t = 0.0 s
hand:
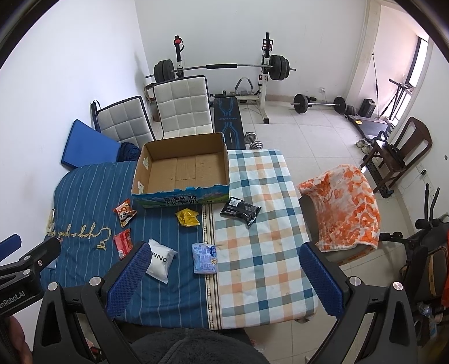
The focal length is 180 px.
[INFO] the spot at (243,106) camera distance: 2209 millimetres
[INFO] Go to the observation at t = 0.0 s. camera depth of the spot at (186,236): 554 millimetres
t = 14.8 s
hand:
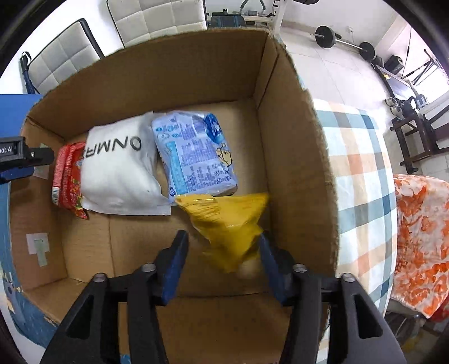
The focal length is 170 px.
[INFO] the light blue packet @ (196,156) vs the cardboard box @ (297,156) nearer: The cardboard box
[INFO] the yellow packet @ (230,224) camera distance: 145 millimetres
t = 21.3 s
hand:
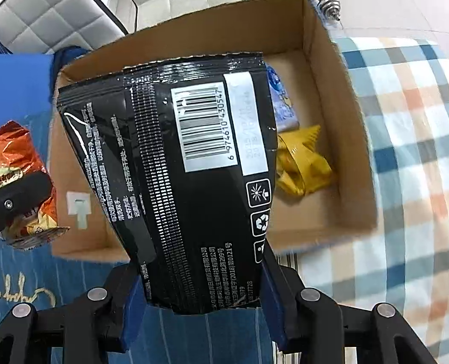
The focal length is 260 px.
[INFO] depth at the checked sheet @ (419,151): 288 millimetres
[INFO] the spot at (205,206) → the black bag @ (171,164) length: 18 millimetres
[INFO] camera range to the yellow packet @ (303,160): 291 millimetres
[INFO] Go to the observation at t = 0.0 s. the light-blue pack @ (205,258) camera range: 477 millimetres
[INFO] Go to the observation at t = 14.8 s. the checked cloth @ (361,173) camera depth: 204 millimetres
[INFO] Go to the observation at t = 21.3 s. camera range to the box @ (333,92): 252 millimetres
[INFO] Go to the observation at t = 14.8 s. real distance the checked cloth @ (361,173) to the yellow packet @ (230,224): 222 millimetres
